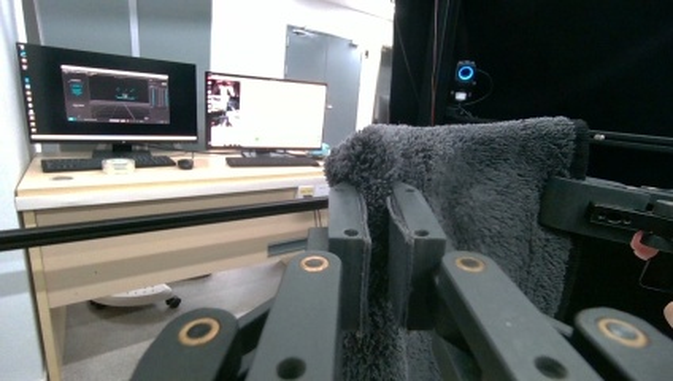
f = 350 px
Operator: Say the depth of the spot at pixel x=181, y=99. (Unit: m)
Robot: 1.538 m
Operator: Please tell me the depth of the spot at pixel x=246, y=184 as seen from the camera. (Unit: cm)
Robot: 138.2 cm
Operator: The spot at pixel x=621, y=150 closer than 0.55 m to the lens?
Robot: no
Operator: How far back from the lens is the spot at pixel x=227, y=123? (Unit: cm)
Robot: 164.1 cm
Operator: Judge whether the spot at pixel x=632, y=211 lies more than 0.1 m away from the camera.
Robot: yes
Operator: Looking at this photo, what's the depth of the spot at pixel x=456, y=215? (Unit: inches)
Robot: 6.0 in
